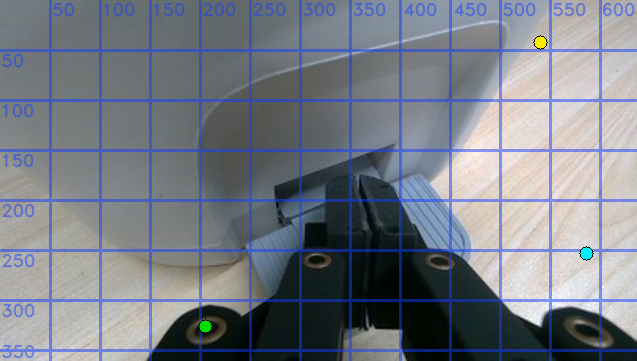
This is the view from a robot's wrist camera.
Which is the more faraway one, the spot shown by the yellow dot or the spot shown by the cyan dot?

The spot shown by the yellow dot.

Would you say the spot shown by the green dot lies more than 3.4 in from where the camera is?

No.

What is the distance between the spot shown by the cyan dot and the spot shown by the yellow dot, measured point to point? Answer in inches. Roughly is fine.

6 in.

